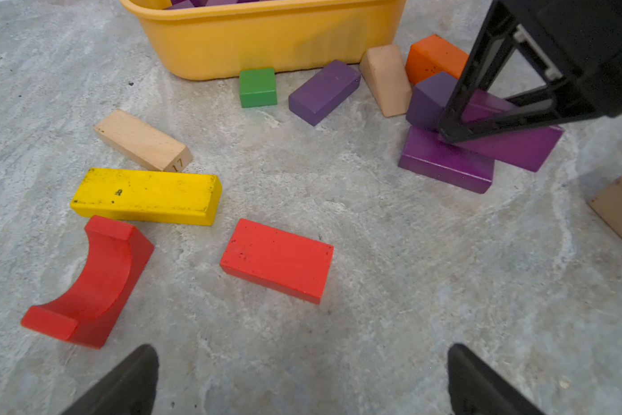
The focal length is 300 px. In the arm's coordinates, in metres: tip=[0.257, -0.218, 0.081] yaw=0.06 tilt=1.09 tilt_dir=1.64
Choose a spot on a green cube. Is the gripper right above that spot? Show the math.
Green cube: pixel (257, 86)
Spot straight below the gripper: (307, 377)
Error right in the picture ≈ -0.039 m
Error up in the picture ≈ 0.193 m
Picture right, in the arm's axes = (cos(yaw), sin(yaw)) = (cos(0.06), sin(0.06)) = (0.998, 0.060)
Picture up, in the arm's axes = (-sin(yaw), cos(yaw)) = (-0.060, 0.998)
Move = error right × picture right + error up × picture up = -0.039 × (0.998, 0.060) + 0.193 × (-0.060, 0.998) = (-0.051, 0.190) m
New position = tip + move = (0.257, -0.218) + (-0.051, 0.190) = (0.206, -0.028) m
Length of the move = √((-0.051)² + 0.190²) = 0.197 m
Lined up (within 0.02 m)? 0.197 ≥ 0.02, so no
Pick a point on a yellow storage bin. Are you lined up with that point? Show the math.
Yellow storage bin: pixel (296, 33)
Spot straight below the gripper: (307, 377)
Error right in the picture ≈ -0.006 m
Error up in the picture ≈ 0.218 m
Picture right, in the arm's axes = (cos(yaw), sin(yaw)) = (cos(0.06), sin(0.06)) = (0.998, 0.060)
Picture up, in the arm's axes = (-sin(yaw), cos(yaw)) = (-0.060, 0.998)
Move = error right × picture right + error up × picture up = -0.006 × (0.998, 0.060) + 0.218 × (-0.060, 0.998) = (-0.019, 0.217) m
New position = tip + move = (0.257, -0.218) + (-0.019, 0.217) = (0.238, -0.001) m
Length of the move = √((-0.019)² + 0.217²) = 0.218 m
Lined up (within 0.02 m)? 0.218 ≥ 0.02, so no
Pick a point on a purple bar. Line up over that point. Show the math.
Purple bar: pixel (334, 82)
Spot straight below the gripper: (307, 377)
Error right in the picture ≈ 0.025 m
Error up in the picture ≈ 0.194 m
Picture right, in the arm's axes = (cos(yaw), sin(yaw)) = (cos(0.06), sin(0.06)) = (0.998, 0.060)
Picture up, in the arm's axes = (-sin(yaw), cos(yaw)) = (-0.060, 0.998)
Move = error right × picture right + error up × picture up = 0.025 × (0.998, 0.060) + 0.194 × (-0.060, 0.998) = (0.013, 0.195) m
New position = tip + move = (0.257, -0.218) + (0.013, 0.195) = (0.270, -0.023) m
Length of the move = √(0.013² + 0.195²) = 0.195 m
Lined up already (within 0.02 m)? 0.195 ≥ 0.02, so no
